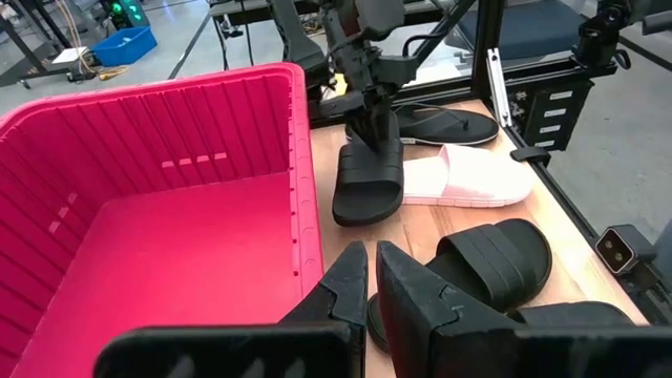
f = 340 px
If the picture were flipped upside down, would the pale pink slide be above the flip-flop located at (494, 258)?
[A] no [B] yes
Answer: [A] no
Is the pixel column number of the pale pink slide lower than that of the image's centre column?
[A] yes [B] no
Answer: [B] no
